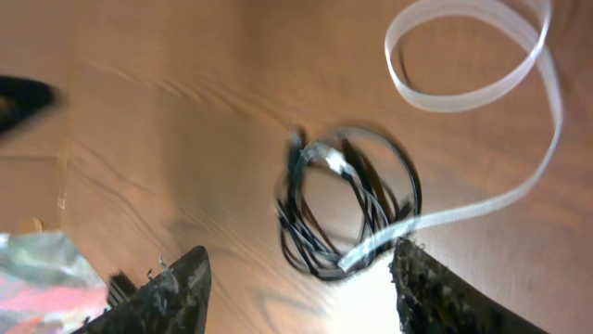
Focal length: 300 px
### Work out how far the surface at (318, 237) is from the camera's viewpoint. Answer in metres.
0.33 metres

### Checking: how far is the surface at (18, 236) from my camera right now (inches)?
30 inches

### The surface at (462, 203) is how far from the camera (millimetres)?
251 millimetres

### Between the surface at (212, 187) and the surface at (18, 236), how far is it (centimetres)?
70 centimetres

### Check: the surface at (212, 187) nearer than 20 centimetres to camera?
No

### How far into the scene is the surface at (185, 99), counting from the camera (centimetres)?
47 centimetres

